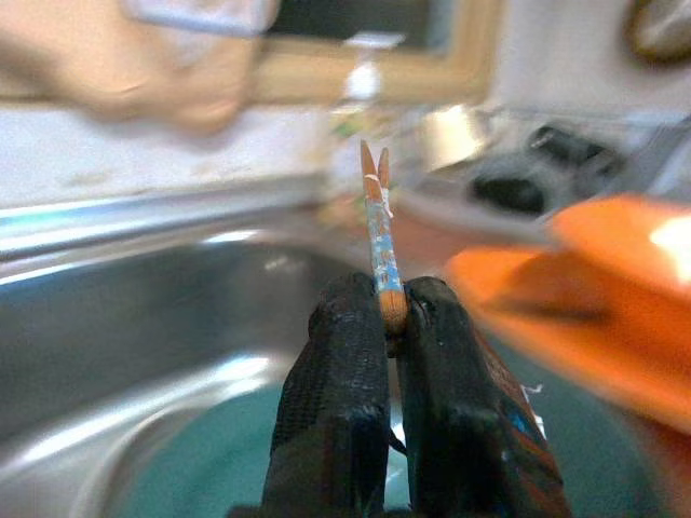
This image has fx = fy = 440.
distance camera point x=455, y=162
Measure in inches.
21.2 in
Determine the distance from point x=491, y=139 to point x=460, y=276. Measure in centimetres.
30.6 cm
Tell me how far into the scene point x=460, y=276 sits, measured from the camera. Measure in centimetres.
29.6 cm
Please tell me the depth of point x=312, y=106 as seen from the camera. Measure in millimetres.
529 mm
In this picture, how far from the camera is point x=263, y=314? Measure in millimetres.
425 mm
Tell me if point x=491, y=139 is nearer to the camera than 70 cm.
Yep
